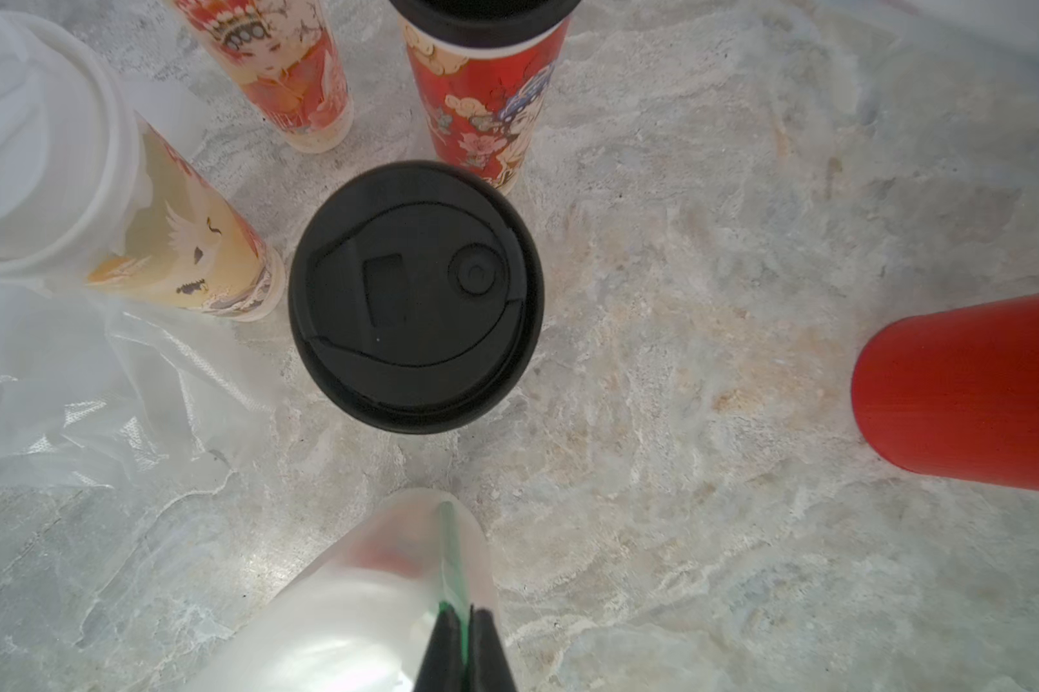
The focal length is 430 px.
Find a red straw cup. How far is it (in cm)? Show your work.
Location: (984, 388)
Edge pixels: (985, 305), (985, 482)
Span in pixels = 482 - 305 = 177 px
Real span ≈ 9.8 cm
Distance = focal length × real span / span in pixels = 430 × 9.8 / 177 = 23.8 cm
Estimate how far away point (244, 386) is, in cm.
32.2
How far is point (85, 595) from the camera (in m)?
0.316
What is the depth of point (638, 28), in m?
0.329
